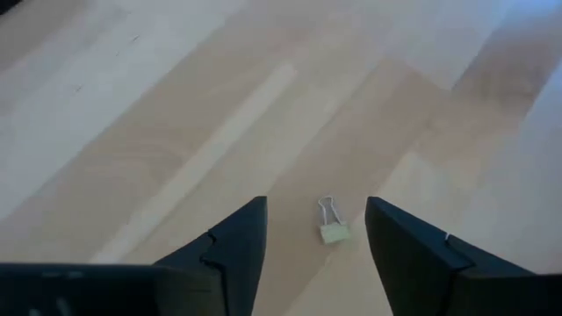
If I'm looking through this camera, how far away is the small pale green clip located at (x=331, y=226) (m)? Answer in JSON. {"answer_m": 0.157}
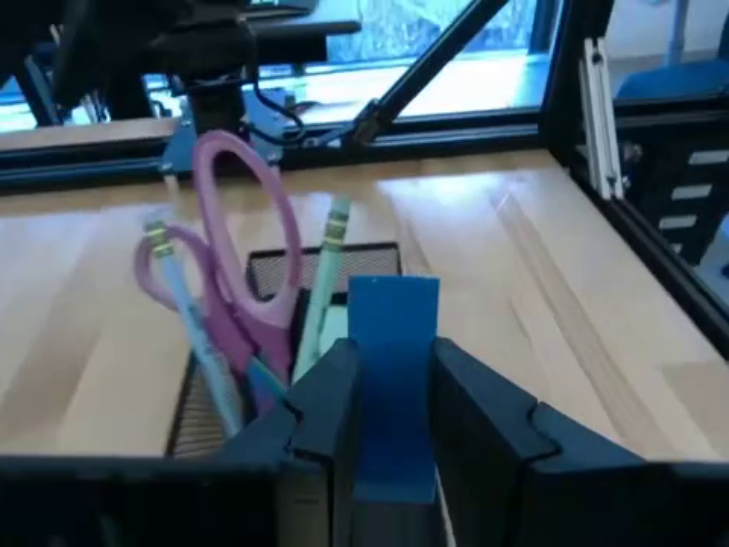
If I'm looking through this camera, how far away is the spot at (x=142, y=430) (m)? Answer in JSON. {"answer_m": 0.289}
